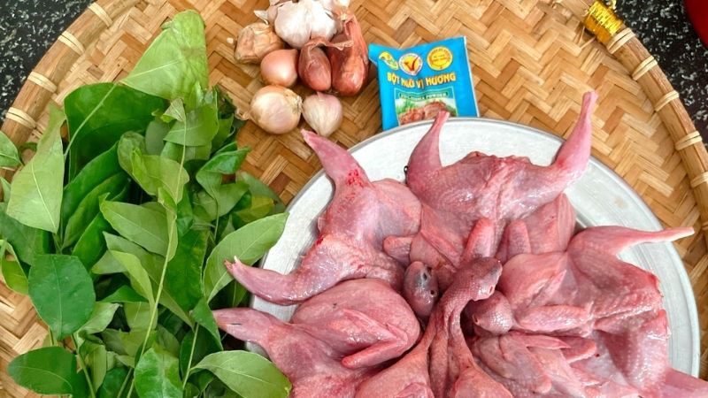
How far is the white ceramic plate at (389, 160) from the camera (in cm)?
76.5
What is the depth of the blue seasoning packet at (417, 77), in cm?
80.1
